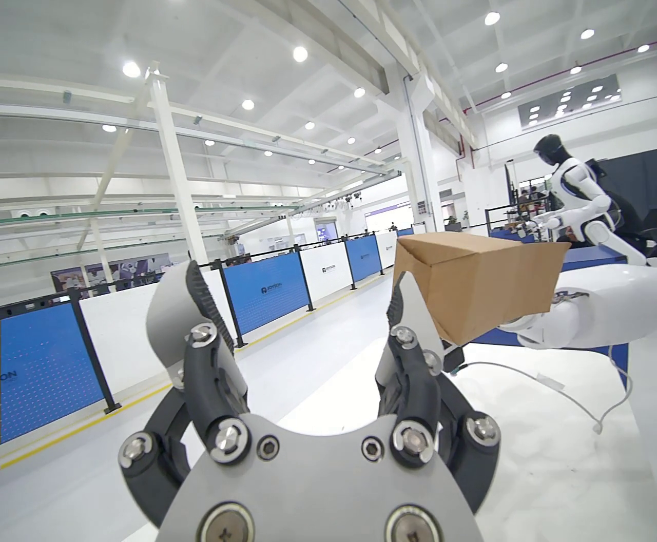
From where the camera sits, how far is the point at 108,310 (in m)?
2.107

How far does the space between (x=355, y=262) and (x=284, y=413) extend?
383.7 cm

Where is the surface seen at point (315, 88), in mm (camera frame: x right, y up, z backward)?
(-100, 4802, -6055)

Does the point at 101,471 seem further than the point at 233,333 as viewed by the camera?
No

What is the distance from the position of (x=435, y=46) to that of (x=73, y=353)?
977.5cm

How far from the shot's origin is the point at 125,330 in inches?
85.75

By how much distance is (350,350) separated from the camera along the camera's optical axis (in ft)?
7.511

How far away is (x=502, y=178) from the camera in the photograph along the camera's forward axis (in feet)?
28.673

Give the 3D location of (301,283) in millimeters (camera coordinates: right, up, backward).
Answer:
(-291, -100, -3958)

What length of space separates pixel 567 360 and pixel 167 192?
842.4 centimetres

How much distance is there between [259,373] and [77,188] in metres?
6.699

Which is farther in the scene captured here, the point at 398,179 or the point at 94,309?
the point at 398,179

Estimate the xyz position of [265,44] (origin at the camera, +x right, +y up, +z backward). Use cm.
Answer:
(-106.1, 455.2, -454.6)

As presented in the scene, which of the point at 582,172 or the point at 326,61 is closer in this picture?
the point at 582,172

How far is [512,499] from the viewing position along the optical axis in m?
0.284

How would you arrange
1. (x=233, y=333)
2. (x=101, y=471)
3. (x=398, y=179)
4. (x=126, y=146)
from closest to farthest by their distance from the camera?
(x=101, y=471)
(x=233, y=333)
(x=126, y=146)
(x=398, y=179)

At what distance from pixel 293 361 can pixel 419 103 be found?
7920mm

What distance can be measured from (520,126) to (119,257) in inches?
549.39

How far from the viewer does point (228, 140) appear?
4290 mm

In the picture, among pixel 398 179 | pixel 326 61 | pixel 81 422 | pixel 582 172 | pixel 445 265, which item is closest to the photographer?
pixel 445 265

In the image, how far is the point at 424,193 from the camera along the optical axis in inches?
284.01

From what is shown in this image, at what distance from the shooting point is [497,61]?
22.708ft

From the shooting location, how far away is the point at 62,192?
204.32 inches
